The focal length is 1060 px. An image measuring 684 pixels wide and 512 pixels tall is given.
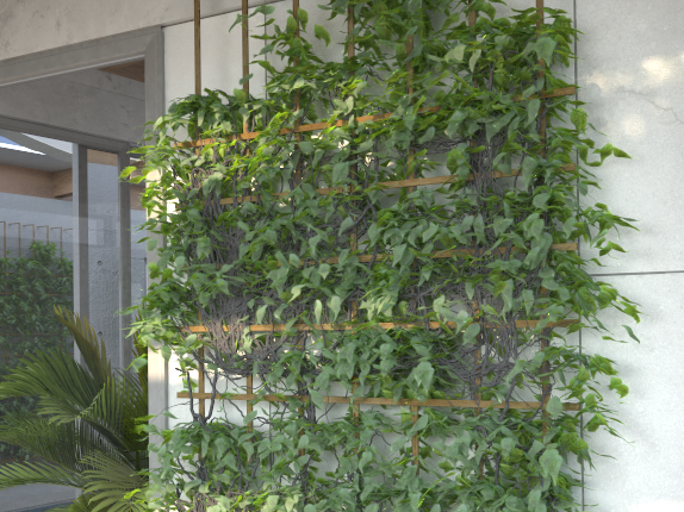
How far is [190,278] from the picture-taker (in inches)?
135

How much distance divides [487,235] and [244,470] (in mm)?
1108

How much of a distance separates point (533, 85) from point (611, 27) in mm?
278

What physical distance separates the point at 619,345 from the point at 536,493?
1.54 feet

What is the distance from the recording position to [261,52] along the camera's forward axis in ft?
11.0

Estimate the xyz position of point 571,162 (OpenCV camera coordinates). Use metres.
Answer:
(0.61, -0.25, 2.91)

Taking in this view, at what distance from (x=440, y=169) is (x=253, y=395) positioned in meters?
0.90

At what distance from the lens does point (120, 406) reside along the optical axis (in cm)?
391

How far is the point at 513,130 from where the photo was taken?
3.16 m

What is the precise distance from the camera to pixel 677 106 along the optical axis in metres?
2.93

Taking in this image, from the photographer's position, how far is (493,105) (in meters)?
2.92

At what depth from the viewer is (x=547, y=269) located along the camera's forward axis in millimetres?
2935

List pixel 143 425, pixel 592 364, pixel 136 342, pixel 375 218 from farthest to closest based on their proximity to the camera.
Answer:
pixel 136 342
pixel 143 425
pixel 375 218
pixel 592 364

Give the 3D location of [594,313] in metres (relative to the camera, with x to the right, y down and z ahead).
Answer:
(0.67, 0.16, 2.88)

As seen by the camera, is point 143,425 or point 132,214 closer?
point 143,425

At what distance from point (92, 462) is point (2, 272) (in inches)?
35.5

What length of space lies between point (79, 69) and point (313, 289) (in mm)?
1481

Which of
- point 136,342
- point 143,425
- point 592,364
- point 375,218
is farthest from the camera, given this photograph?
point 136,342

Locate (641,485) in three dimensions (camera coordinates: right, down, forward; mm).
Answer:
(816, 627, 2909)

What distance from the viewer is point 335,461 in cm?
340

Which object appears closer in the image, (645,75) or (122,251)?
(645,75)

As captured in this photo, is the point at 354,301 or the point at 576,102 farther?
the point at 354,301

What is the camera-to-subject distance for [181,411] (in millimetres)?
3733
